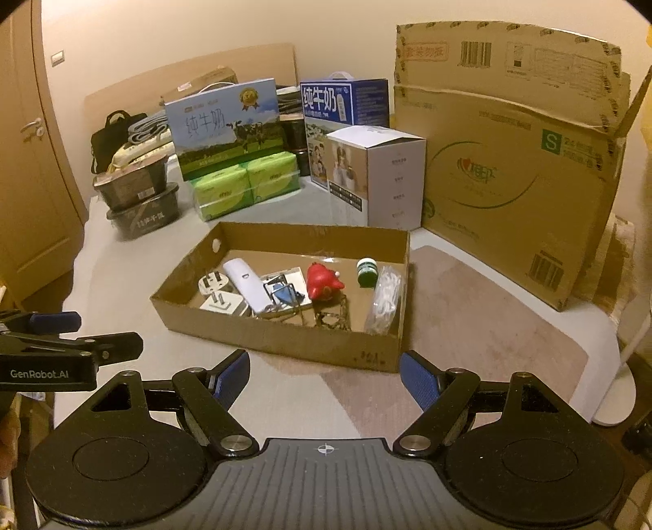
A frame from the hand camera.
[INFO] the point at (566, 380) depth value: 283 millimetres.
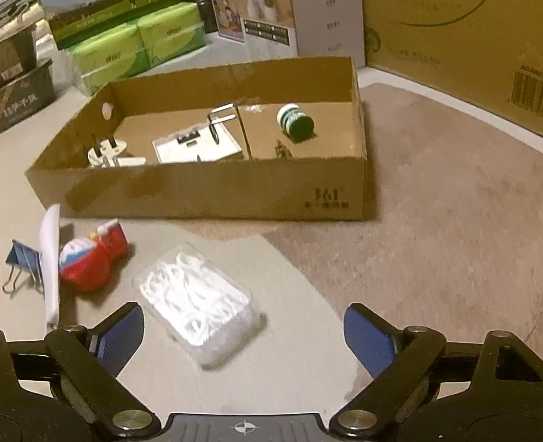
[INFO] the point at (500, 113) depth value: 411 millimetres.
